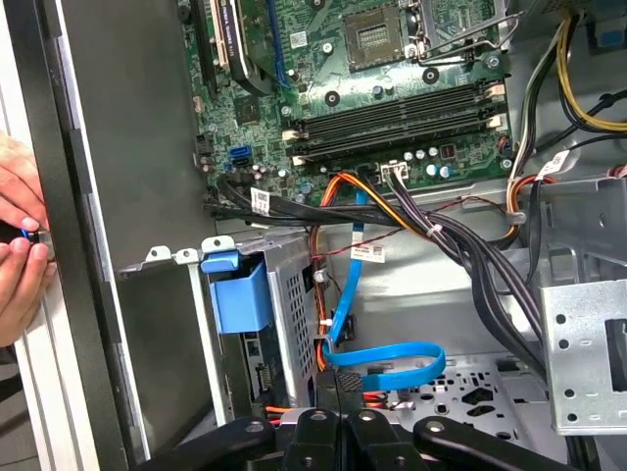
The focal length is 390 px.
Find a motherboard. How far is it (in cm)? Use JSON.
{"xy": [312, 88], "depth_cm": 30.9}
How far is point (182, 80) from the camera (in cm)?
32.3
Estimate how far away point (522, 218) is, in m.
0.251
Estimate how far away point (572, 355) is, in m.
0.150
